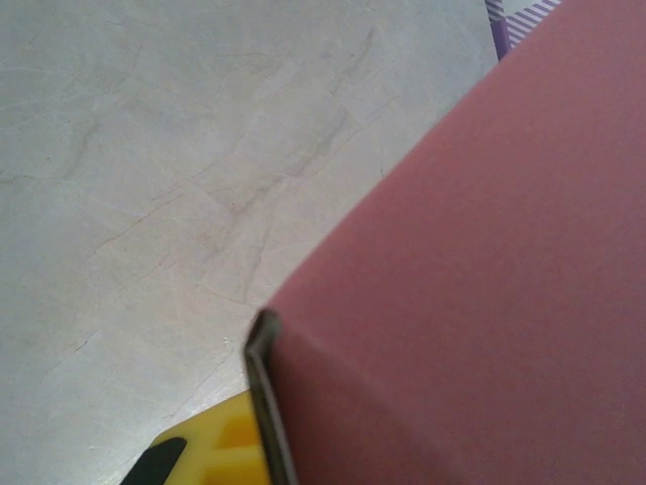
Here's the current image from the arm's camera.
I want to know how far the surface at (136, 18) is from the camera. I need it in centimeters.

26.0 centimeters

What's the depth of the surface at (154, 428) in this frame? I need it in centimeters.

27.0 centimeters

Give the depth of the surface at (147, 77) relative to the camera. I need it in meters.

0.264 meters

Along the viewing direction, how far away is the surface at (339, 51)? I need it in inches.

14.5 inches

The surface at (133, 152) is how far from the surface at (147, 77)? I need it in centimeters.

5.2 centimeters

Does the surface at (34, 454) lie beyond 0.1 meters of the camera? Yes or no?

yes

